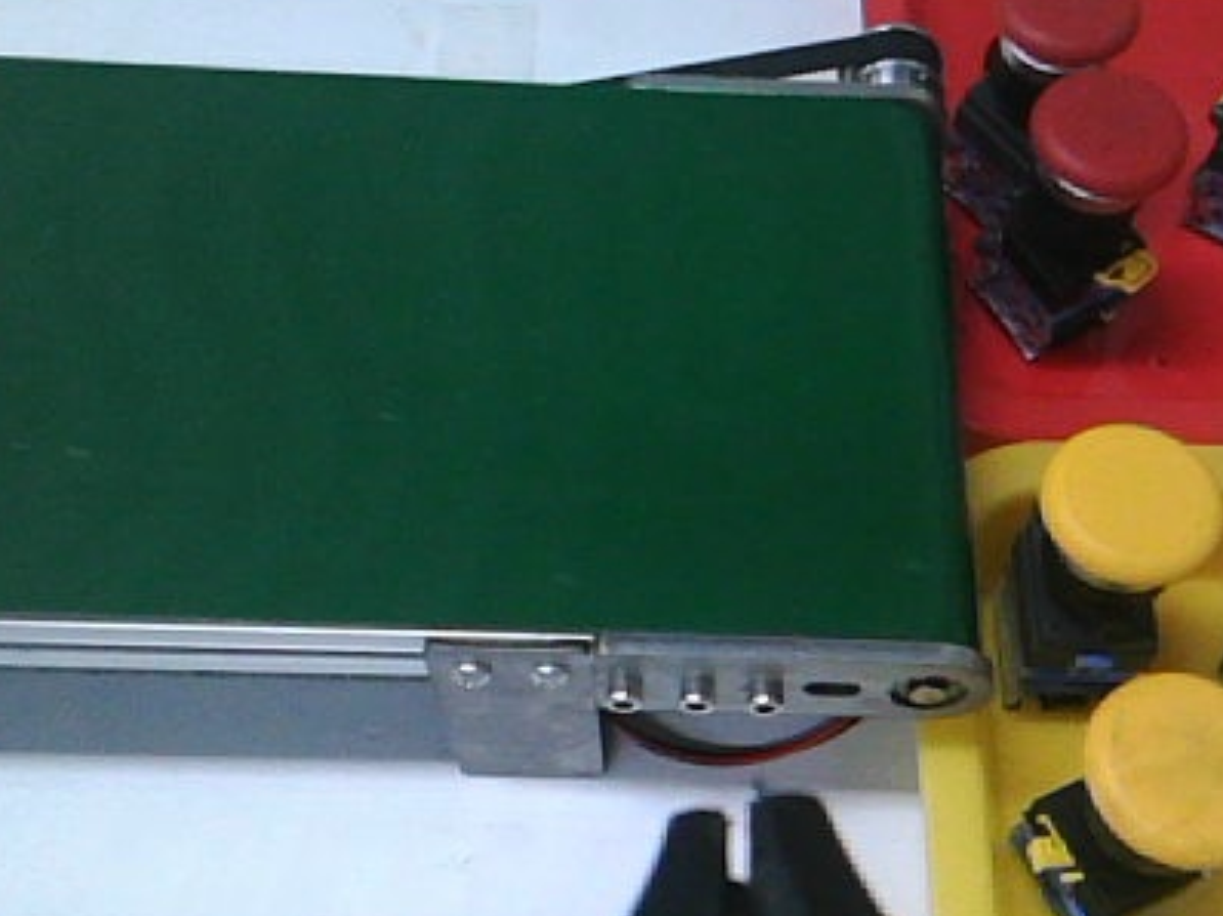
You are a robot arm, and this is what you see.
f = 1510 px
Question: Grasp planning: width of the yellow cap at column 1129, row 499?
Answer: About 1.4 in across.

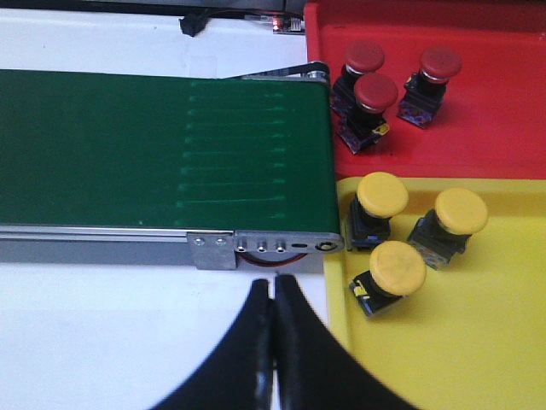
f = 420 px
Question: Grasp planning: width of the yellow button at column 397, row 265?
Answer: About 1.4 in across.

